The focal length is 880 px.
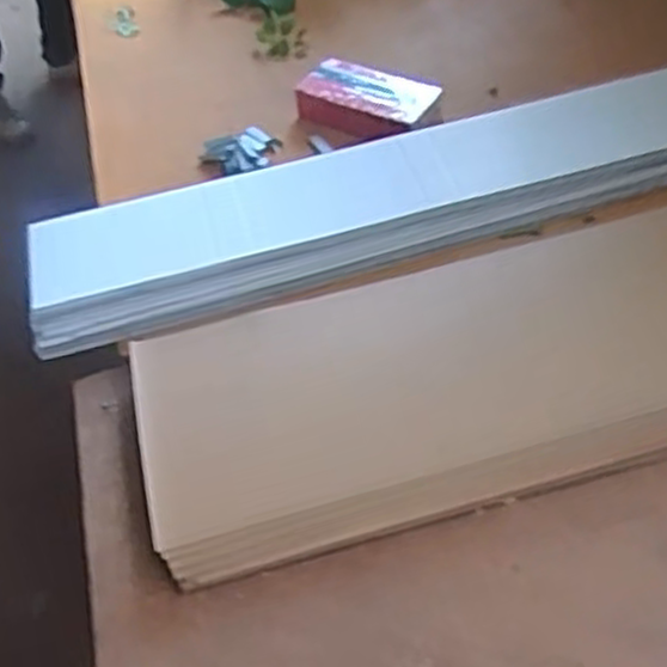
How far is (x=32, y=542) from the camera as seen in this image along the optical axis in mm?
1517

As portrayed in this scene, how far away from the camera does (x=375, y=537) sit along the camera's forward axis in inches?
25.80

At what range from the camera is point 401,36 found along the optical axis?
1089 millimetres

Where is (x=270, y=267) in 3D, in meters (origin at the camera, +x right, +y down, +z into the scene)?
(-0.057, -0.061, 0.813)

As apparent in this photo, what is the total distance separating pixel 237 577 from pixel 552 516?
0.776 feet

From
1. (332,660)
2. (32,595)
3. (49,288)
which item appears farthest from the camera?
(32,595)

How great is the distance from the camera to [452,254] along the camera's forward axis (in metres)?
0.827

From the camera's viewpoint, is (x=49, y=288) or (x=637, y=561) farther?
(x=49, y=288)

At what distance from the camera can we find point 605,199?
850mm

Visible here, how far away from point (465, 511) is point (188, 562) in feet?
0.678

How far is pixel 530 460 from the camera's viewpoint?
2.170 ft

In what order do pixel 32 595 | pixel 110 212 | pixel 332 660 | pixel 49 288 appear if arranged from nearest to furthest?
pixel 332 660, pixel 49 288, pixel 110 212, pixel 32 595

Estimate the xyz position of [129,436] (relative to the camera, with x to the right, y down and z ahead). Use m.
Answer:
(-0.170, 0.086, 0.741)

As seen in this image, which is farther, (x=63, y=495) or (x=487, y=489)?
(x=63, y=495)

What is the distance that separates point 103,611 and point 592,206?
1.867ft

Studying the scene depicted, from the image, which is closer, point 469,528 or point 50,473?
point 469,528

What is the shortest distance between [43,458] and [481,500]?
1.134m

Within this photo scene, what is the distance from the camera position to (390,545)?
655 millimetres

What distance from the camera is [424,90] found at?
0.949 meters

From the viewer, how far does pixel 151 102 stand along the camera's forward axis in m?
1.127

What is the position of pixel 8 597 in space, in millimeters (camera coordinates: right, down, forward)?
(-534, 435, 1469)

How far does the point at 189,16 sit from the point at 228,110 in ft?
0.691
